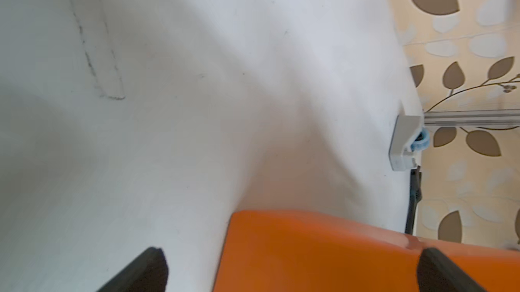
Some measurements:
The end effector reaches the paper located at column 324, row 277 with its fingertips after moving 0.017 metres right, 0.046 metres down and 0.024 metres forward.
